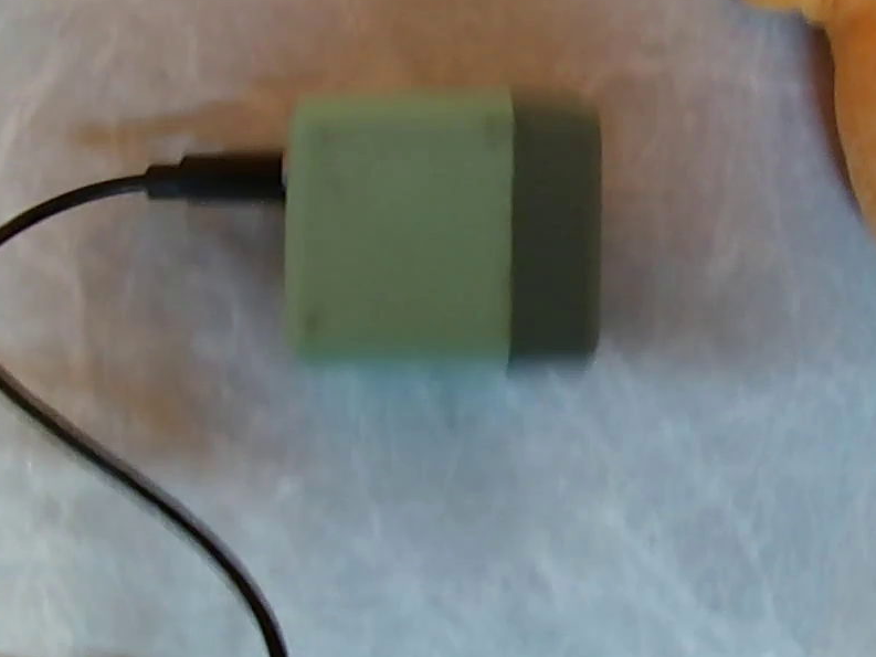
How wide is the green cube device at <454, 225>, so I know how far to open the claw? About 1.8 inches
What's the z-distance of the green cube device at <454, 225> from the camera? About 4.1 inches
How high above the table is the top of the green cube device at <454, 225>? About 1.2 inches
